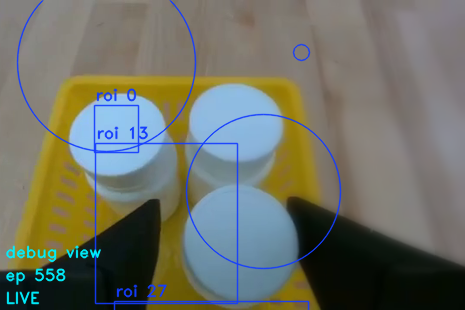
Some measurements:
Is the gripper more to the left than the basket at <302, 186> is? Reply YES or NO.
YES.

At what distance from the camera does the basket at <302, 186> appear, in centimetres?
Roughly 11.1 cm.

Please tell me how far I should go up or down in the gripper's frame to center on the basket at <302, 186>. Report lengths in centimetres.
0.7 cm up.

